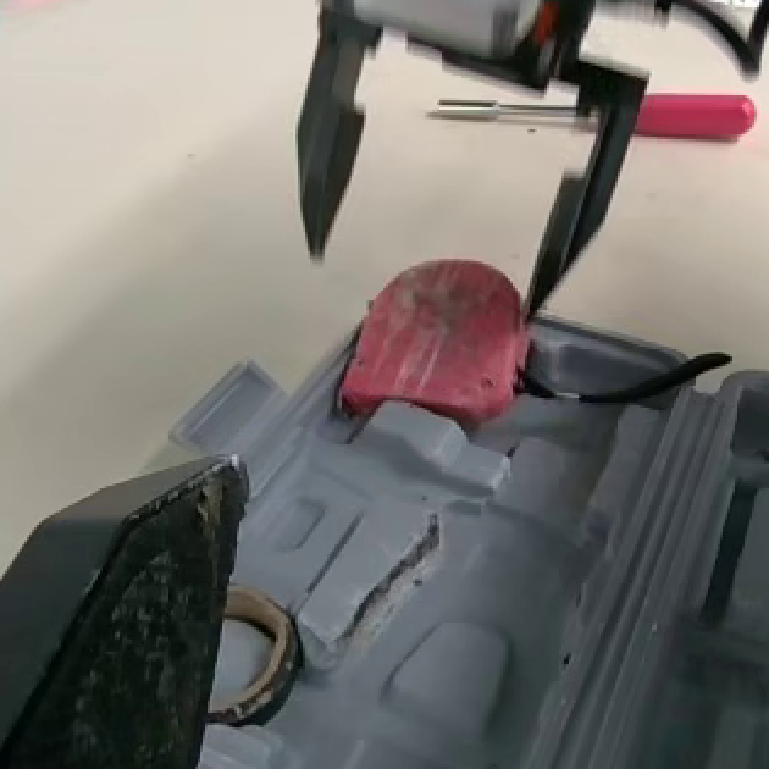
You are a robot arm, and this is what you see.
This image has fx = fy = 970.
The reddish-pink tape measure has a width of 57 mm.
